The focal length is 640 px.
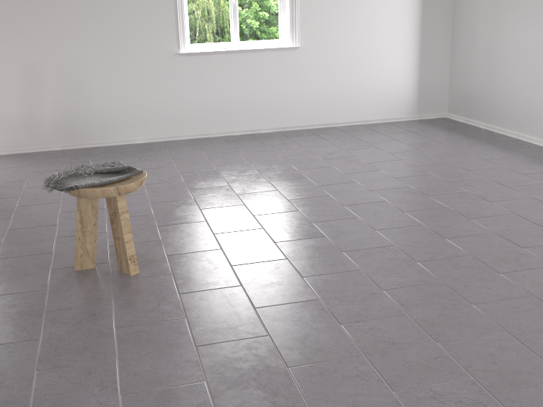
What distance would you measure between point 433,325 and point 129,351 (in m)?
1.23

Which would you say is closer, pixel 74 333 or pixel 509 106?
pixel 74 333

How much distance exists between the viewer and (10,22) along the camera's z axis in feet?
18.8

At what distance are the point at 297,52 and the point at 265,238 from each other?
11.0ft

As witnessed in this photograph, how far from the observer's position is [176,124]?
6400 mm

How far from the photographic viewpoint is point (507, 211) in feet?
13.2

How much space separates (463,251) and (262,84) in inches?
143

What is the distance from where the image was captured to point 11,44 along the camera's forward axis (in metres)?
5.79

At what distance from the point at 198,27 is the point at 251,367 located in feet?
15.5

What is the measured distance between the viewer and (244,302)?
9.45 feet

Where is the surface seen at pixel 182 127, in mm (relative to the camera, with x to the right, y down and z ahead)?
(-904, -765, 6427)

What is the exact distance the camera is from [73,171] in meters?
3.20

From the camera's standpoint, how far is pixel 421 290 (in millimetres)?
2961

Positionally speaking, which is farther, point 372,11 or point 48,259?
point 372,11

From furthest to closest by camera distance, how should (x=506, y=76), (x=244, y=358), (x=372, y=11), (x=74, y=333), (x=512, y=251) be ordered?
1. (x=372, y=11)
2. (x=506, y=76)
3. (x=512, y=251)
4. (x=74, y=333)
5. (x=244, y=358)

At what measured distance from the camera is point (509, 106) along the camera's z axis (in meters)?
6.09

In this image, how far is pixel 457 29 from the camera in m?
6.80

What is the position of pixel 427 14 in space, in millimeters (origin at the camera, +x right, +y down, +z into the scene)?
(1631, -1982, 6780)

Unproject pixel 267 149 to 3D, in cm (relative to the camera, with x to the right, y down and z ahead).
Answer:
(-3, -50, 589)

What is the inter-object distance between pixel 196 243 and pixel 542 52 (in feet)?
12.1

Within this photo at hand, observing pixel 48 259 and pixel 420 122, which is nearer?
pixel 48 259

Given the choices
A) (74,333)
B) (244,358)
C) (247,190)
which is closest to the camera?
(244,358)

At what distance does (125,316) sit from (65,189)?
71 cm
